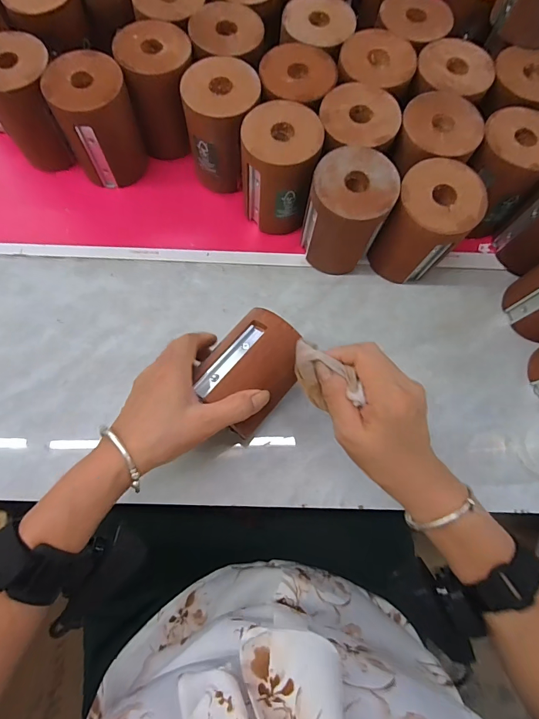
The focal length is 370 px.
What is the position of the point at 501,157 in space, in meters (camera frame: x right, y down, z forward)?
(0.219, -0.191, 0.373)

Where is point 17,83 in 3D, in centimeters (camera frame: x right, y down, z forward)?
(-24.9, -27.1, 36.9)

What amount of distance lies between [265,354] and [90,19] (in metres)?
0.442

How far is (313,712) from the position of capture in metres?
0.164

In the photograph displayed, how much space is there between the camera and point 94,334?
0.398 metres

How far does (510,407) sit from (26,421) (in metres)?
0.506

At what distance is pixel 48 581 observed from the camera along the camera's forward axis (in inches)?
9.20

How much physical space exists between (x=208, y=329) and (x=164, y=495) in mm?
179

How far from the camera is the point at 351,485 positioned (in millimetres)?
367

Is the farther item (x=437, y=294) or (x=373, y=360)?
(x=437, y=294)

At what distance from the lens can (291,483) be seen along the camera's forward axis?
0.364 m

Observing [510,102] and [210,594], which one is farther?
[510,102]

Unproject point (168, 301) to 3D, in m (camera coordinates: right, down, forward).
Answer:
(-0.114, -0.064, 0.415)

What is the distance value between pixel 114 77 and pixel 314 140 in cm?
21.0

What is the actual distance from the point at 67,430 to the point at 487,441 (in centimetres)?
43.3

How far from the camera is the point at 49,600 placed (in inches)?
9.27

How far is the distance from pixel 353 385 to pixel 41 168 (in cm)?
46.3

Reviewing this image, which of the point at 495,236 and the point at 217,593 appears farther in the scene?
the point at 495,236

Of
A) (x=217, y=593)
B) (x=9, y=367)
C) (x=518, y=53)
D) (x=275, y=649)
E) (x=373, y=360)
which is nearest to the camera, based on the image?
(x=275, y=649)

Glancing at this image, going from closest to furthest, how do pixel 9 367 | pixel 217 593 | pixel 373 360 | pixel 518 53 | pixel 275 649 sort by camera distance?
1. pixel 275 649
2. pixel 373 360
3. pixel 217 593
4. pixel 9 367
5. pixel 518 53

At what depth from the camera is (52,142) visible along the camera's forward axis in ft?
1.407

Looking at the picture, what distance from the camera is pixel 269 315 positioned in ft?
1.092

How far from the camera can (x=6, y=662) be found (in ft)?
0.721
